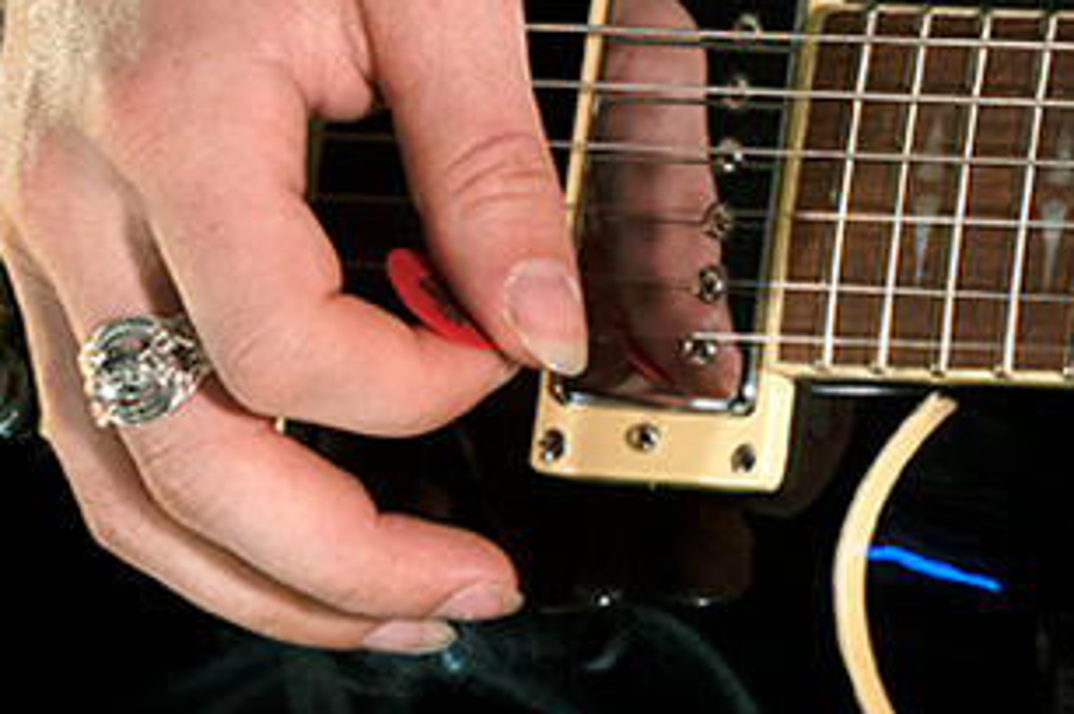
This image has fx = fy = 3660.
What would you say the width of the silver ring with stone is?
0.8 inches.
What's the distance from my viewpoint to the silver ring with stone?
22.6 inches.
